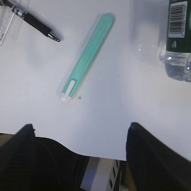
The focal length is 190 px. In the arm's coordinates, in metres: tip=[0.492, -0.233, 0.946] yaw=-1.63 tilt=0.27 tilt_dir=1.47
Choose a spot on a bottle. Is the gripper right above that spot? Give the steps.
Bottle: pixel (188, 36)
Spot straight below the gripper: (108, 62)
Error right in the image ~ 0.074 m
Error up in the image ~ 0.044 m
Image right, in the arm's axes = (cos(yaw), sin(yaw)) = (cos(-1.63), sin(-1.63)) = (-0.059, -0.998)
Image up, in the arm's axes = (-sin(yaw), cos(yaw)) = (0.998, -0.059)
Move = error right * image right + error up * image up = 0.074 * (-0.059, -0.998) + 0.044 * (0.998, -0.059) = (0.040, -0.076) m
Goal = tip + move = (0.492, -0.233) + (0.040, -0.076) = (0.532, -0.309) m
Length of the move = sqrt(0.040**2 + (-0.076)**2) = 0.086 m
Lined up (within 0.02 m)? 0.086 >= 0.02, so no
